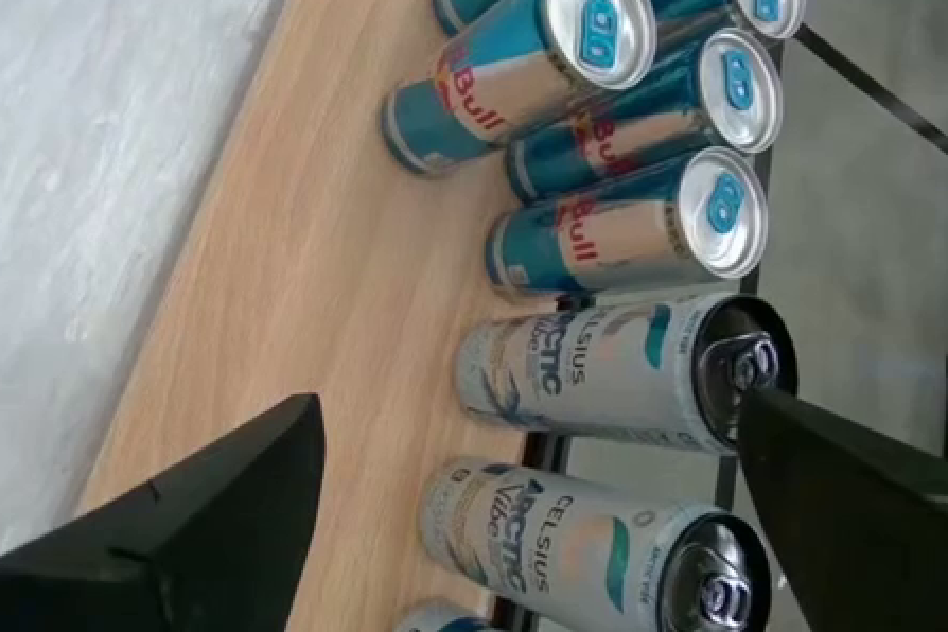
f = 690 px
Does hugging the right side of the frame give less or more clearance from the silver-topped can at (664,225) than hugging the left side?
Less.

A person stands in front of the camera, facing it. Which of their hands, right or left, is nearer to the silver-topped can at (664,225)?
Left.

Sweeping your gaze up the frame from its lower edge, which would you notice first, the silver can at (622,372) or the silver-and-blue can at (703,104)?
The silver can.

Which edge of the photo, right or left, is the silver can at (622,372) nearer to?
Right.

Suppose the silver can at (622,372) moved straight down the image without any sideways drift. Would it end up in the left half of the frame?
No.

